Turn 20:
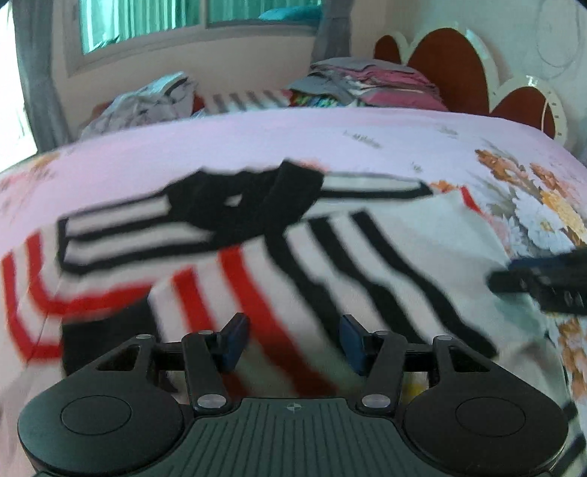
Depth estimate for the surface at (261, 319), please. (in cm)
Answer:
16.1 cm
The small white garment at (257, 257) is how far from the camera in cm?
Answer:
19.8 cm
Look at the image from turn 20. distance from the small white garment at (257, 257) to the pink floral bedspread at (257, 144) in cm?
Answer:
20.6 cm
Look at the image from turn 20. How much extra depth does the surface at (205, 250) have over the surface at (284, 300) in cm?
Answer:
4.0 cm
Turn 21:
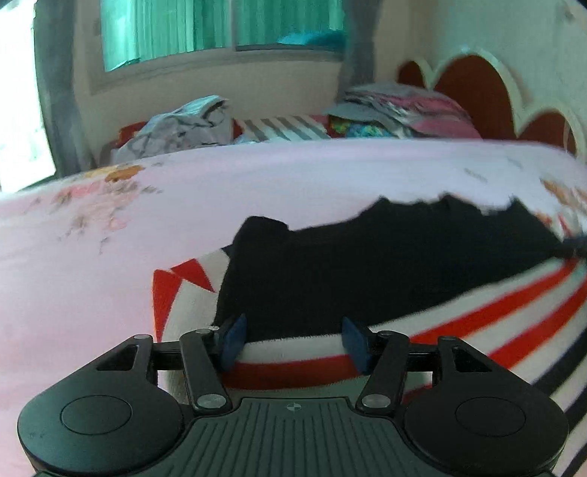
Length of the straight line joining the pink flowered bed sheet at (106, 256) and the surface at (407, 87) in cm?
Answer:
138.5 cm
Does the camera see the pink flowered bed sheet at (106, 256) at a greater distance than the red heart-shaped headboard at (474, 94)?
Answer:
Nope
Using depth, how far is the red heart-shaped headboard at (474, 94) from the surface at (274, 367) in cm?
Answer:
167.4 cm
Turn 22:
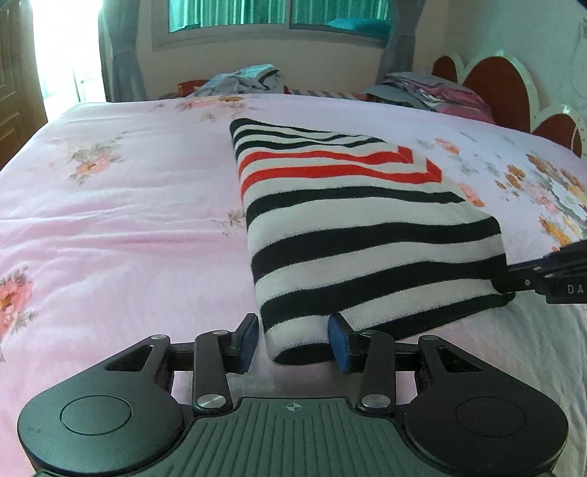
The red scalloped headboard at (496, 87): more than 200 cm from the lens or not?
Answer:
Nope
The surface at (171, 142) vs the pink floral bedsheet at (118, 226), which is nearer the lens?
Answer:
The pink floral bedsheet at (118, 226)
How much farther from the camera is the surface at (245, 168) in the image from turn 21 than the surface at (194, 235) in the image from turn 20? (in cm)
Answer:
11.7 cm
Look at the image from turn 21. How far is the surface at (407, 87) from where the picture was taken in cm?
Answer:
112.7 cm
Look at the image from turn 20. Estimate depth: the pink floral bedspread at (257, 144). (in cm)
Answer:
35.1 cm
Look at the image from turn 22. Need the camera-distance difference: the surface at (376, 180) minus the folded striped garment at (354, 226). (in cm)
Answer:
4.9 cm
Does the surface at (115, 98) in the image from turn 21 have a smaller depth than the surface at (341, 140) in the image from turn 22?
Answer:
Nope
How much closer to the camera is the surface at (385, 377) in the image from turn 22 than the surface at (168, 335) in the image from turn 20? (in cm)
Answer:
7.6 cm
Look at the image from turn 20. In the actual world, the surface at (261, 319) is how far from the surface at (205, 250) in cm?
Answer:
8.2 cm
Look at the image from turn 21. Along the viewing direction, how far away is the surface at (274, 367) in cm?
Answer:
13.9 cm
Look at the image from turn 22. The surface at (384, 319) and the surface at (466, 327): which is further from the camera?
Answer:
The surface at (466, 327)
